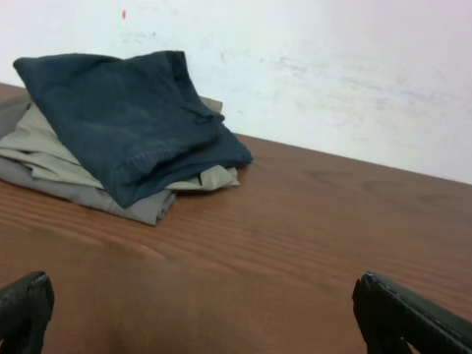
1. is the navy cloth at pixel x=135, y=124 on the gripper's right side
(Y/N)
N
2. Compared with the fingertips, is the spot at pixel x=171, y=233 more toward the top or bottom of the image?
top
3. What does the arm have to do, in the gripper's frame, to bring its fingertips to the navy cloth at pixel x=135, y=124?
90 mm left, 46 mm down, 325 mm forward
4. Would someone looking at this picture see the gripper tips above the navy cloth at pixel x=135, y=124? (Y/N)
N
